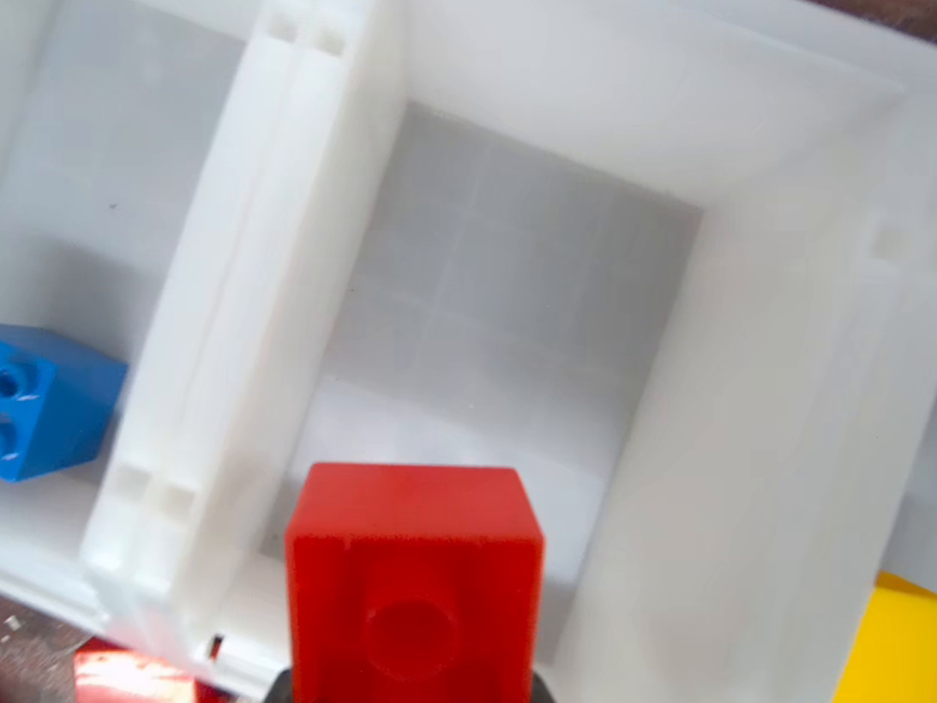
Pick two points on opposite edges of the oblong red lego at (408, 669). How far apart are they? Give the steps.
True size ≈ 3.1 cm
Edge pixels: (291, 669), (531, 669)
Apparent size = 531 - 291 = 240 px
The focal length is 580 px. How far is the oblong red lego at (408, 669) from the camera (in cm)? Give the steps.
Distance from the camera = focal length * true size / apparent size = 580 * 3.1 / 240 = 7.5 cm
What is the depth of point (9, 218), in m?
0.193
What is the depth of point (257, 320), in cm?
11.1
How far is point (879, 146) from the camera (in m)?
0.110
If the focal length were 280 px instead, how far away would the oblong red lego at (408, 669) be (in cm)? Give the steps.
Distance from the camera = focal length * true size / apparent size = 280 * 3.1 / 240 = 3.6 cm
